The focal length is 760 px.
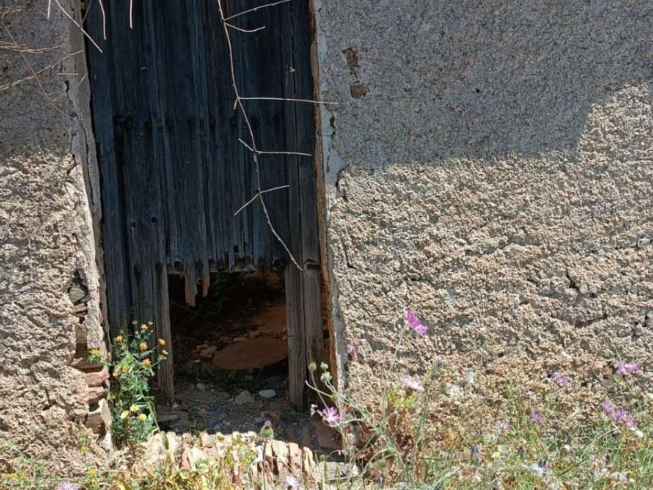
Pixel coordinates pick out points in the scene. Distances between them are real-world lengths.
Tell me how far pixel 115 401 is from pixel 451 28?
1980 millimetres

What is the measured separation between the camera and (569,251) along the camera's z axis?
9.54ft

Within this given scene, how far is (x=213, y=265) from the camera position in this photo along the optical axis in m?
3.38

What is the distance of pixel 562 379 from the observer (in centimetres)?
293

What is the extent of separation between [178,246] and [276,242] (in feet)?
1.40

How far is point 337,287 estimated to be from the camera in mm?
2917

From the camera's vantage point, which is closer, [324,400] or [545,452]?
[545,452]

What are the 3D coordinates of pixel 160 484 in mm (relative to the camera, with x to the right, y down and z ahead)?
(-642, 924, 2950)

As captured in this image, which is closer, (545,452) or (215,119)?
(545,452)

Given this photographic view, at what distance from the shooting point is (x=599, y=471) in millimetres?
2579

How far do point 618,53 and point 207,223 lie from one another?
177cm

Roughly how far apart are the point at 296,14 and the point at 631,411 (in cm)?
208

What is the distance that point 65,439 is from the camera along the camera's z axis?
2.93 meters

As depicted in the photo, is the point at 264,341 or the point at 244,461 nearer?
the point at 244,461

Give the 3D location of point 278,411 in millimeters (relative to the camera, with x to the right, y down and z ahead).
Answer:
(-220, 757, 3480)

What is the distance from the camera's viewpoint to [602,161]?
2865 millimetres

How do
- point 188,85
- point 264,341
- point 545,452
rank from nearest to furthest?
point 545,452, point 188,85, point 264,341

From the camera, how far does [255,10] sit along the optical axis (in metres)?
3.21

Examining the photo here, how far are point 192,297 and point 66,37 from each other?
1.21 metres

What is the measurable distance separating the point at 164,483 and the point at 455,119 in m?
1.77

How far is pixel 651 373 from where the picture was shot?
297 cm

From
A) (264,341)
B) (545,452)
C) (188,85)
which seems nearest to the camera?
(545,452)

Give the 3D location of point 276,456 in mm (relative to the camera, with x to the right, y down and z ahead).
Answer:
(-199, 842, 3054)
